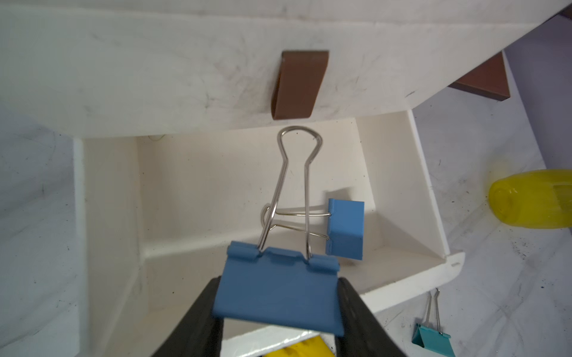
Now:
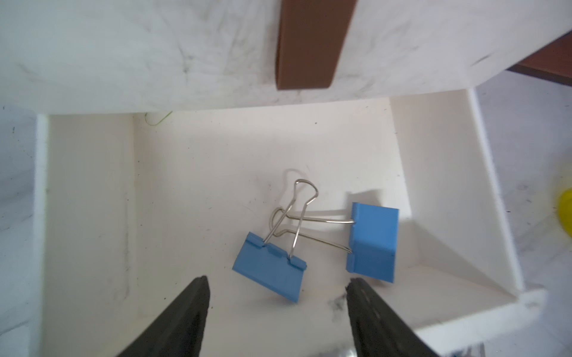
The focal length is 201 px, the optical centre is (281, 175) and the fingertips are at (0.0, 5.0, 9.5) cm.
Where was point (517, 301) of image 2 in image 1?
[445, 262]
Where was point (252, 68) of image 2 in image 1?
[254, 104]
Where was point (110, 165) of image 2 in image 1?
[123, 177]
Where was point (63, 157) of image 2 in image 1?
[94, 172]
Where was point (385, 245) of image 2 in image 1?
[355, 232]
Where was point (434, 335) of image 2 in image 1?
[390, 290]
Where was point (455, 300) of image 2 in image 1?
[406, 266]
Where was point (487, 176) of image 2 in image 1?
[423, 174]
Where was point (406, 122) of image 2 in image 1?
[368, 133]
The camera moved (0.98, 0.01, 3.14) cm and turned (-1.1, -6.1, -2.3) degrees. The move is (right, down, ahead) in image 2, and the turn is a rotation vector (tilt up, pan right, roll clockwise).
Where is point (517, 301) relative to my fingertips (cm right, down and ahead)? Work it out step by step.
Same point in image 1: (445, 262)
Lens distortion: small
Without the rotation = (445, 262) rotated by (1.1, 6.1, 2.3) degrees = (478, 273)
Shift in x = 478 - 517 = -39 px
Pixels from centre = 478 - 281 = 197 px
Depth = (focal length * move right - pixels from centre * move ahead) / shift = (201 * 0.98 - 197 * 3.14) / (-39) = (196.98 - 618.58) / (-39) = -421.6 / (-39) = 10.8 cm
Right of the camera: about 12.8 cm
Down from the camera: about 6.4 cm
Offset = (right, down, depth) - fingertips = (12.8, 6.4, 10.8) - (0.0, 5.0, 9.5) = (12.8, 1.4, 1.3) cm
Between the fingers? no
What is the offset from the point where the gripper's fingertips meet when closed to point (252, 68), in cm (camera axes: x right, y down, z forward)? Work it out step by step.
Same point in image 1: (254, 104)
Lens distortion: small
Without the rotation = (254, 104) rotated by (1.1, 6.1, 2.3) degrees = (278, 100)
Shift in y = 100 - 68 = 32 px
Pixels from centre = 100 - 175 = -75 px
Depth = (focal length * move down - pixels from centre * move ahead) / shift = (201 * 0.01 - (-75) * 3.14) / 32 = (2.01 - (-235.5)) / 32 = 237.51 / 32 = 7.4 cm
Right of the camera: about -1.1 cm
Down from the camera: about -3.7 cm
Offset = (right, down, depth) - fingertips = (-1.1, -3.7, 7.4) - (0.0, 5.0, 9.5) = (-1.1, -8.7, -2.1) cm
Between the fingers? no
